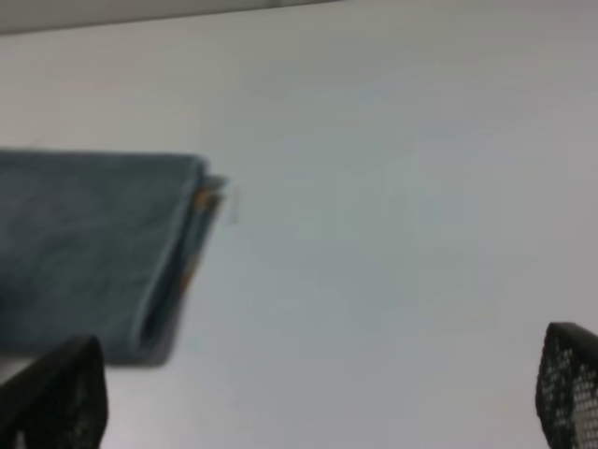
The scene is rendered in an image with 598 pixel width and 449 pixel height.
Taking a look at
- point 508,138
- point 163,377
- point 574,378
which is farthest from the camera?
point 508,138

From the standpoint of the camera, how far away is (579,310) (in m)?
0.389

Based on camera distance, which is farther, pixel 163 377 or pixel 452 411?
pixel 163 377

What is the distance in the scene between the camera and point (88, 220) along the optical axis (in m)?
0.473

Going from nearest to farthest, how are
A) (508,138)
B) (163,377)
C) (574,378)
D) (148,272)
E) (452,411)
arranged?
1. (574,378)
2. (452,411)
3. (163,377)
4. (148,272)
5. (508,138)

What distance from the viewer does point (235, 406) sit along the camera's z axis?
0.376 m

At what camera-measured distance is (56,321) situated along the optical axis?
0.423 meters

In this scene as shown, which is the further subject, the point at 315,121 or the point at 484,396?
the point at 315,121

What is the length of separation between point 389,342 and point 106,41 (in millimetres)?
472

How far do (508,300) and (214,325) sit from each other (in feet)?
0.685

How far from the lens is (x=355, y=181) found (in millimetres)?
481

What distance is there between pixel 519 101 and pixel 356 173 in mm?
165

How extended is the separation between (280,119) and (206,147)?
0.075m

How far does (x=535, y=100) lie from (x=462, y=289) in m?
0.210

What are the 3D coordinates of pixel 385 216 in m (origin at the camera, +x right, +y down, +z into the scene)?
(0.068, -0.006, 0.455)

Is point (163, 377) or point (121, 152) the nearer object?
point (163, 377)

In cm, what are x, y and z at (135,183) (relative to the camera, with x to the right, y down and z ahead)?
(-14.1, -3.5, 48.9)

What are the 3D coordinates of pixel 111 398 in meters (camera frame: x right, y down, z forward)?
(-0.128, 0.118, 0.390)

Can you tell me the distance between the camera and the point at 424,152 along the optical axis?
0.491m

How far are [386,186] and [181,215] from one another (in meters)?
0.170

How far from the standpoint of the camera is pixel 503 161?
47.5cm

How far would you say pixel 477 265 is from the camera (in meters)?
0.419

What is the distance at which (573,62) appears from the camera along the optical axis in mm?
537
